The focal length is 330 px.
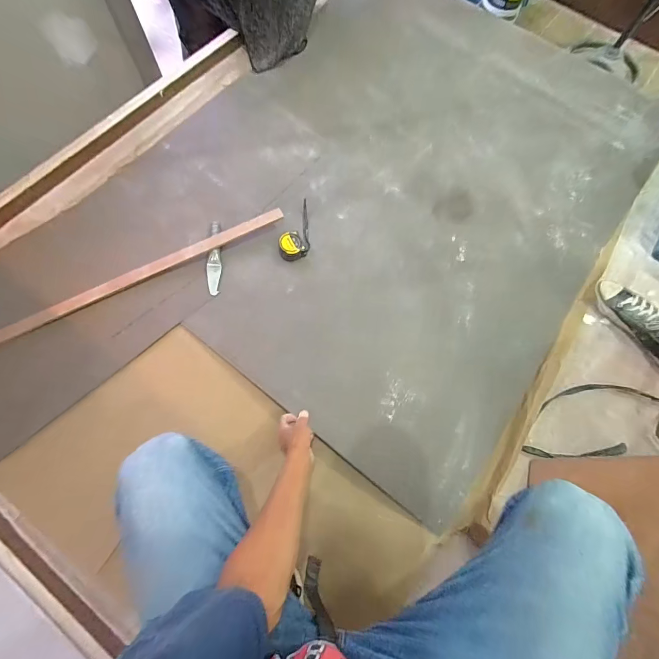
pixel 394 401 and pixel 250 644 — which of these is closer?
pixel 250 644

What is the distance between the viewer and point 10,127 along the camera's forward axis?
46.25 inches

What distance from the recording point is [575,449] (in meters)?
0.787

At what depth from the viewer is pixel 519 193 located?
0.967 meters

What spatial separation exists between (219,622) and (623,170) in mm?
1404

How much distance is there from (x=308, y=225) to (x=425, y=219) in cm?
32.6

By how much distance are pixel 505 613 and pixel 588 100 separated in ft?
4.612

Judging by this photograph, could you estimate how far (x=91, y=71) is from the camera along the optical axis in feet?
4.074

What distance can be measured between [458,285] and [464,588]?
669 mm

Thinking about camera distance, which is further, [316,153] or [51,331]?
[316,153]

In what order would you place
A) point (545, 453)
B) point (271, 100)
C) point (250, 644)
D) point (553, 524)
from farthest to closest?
point (271, 100)
point (545, 453)
point (553, 524)
point (250, 644)

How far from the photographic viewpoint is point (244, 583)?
1.174ft

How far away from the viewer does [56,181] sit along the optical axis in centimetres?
96.1

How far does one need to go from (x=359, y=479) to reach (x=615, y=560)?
45.1 centimetres

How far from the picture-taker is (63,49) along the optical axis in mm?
1157

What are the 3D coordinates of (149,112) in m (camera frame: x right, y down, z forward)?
(-0.569, -0.686, 1.034)

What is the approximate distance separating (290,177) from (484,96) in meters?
0.640

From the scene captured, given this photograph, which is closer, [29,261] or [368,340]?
[368,340]

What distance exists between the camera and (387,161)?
3.222 feet

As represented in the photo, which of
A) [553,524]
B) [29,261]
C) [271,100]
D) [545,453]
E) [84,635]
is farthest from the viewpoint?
[271,100]

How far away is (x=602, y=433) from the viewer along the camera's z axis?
0.788 meters

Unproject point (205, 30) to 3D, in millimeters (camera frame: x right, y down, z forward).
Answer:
(-475, -1147, 1253)

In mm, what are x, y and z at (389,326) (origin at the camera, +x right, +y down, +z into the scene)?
(145, -7, 794)
